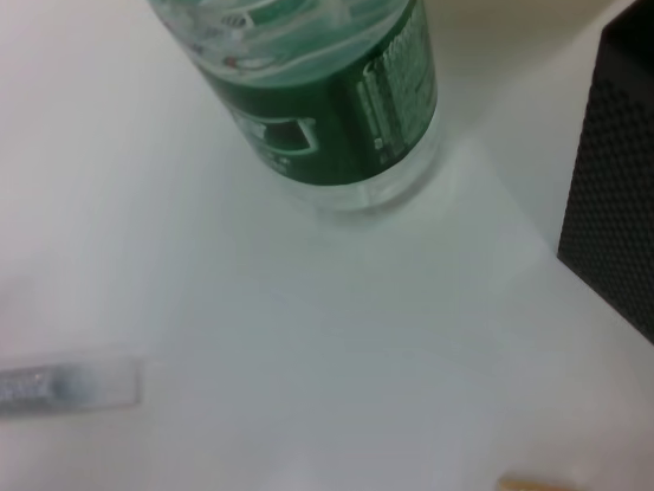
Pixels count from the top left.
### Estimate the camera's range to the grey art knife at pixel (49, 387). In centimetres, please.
22.1 centimetres

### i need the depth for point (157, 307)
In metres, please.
0.234 metres

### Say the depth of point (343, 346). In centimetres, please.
21.6 centimetres

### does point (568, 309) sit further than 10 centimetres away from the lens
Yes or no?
yes

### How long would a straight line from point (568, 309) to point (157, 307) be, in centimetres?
12.7 centimetres

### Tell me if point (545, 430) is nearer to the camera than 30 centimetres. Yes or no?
yes

